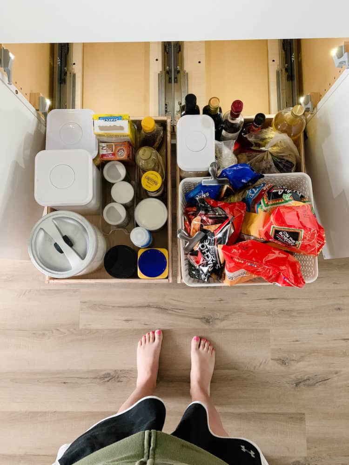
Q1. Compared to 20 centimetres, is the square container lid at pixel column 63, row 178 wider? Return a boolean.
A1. False

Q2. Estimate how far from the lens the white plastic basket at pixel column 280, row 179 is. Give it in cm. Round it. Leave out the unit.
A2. 132

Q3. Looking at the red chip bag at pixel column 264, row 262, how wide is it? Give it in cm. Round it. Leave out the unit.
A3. 22

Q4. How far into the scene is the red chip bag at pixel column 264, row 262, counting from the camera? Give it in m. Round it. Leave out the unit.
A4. 1.17

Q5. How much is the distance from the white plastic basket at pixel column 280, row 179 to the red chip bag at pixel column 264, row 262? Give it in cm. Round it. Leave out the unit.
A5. 29

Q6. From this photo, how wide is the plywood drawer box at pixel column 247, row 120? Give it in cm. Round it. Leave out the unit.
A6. 41

